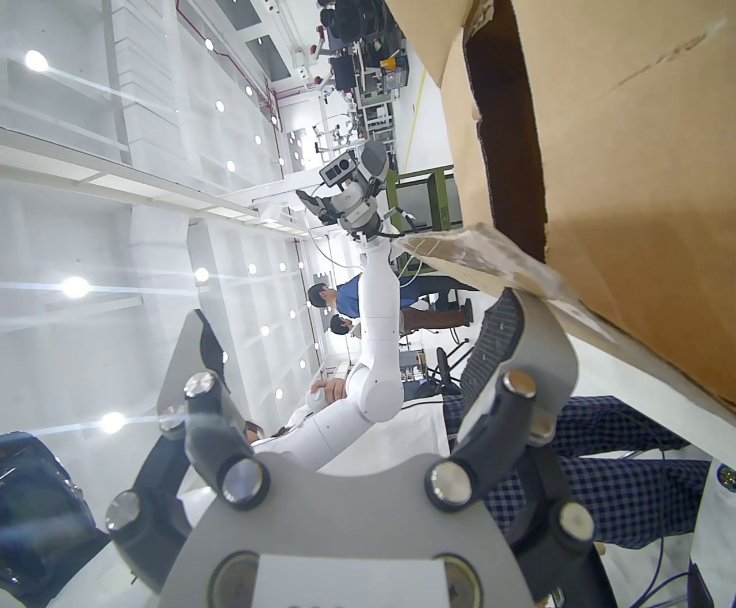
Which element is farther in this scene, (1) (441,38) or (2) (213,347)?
(1) (441,38)

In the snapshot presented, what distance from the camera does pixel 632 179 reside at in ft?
0.307

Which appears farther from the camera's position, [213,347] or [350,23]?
[350,23]

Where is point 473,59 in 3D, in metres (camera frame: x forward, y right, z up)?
(0.223, 0.099, 0.199)

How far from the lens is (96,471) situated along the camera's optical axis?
2727 mm

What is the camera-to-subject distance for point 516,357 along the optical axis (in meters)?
0.078

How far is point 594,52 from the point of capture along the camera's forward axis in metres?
0.092

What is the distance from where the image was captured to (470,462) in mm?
61

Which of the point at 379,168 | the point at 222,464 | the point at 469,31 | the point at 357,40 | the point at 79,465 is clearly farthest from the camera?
the point at 357,40

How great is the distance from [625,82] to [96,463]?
175.24 inches

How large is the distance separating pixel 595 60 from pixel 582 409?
791 mm

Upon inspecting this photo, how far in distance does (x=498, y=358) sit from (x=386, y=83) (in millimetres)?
4700

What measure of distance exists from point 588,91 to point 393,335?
1.539 ft

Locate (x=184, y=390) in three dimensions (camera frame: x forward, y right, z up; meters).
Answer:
(0.079, -0.051, -0.029)

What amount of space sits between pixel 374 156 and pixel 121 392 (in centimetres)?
428.8

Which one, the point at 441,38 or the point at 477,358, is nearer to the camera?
the point at 477,358

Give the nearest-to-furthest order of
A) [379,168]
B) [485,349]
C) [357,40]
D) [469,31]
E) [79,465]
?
[485,349]
[469,31]
[379,168]
[79,465]
[357,40]

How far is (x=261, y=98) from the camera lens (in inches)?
246.48

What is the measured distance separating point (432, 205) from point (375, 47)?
3132mm

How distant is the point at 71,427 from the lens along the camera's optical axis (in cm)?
263.4

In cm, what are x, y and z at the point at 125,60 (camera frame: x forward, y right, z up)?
(346.3, -325.2, 322.6)

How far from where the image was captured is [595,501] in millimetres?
499

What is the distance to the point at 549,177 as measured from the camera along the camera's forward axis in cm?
13.5
